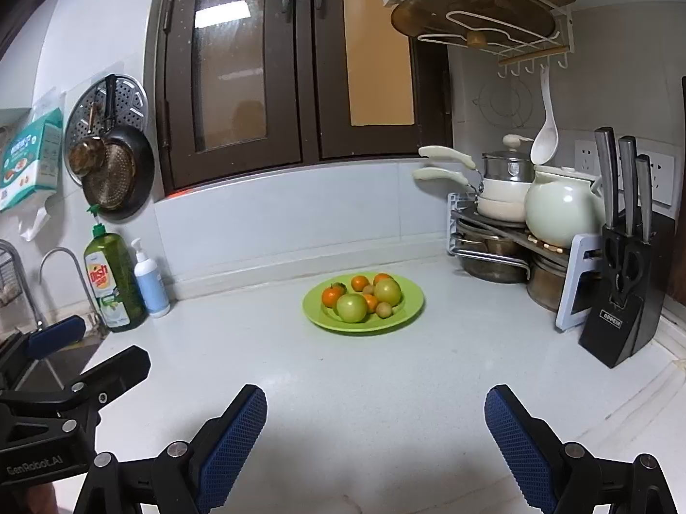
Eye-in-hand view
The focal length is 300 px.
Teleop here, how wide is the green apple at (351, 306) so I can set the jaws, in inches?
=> It's about 2.0 inches across.
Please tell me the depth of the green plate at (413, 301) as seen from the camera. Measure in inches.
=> About 20.8 inches.
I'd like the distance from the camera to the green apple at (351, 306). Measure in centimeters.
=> The camera is 47.0 centimeters from the green apple at (351, 306).
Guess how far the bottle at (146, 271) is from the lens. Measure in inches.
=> 19.8 inches from the camera.
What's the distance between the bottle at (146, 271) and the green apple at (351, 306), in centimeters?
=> 46.2 centimeters or so.
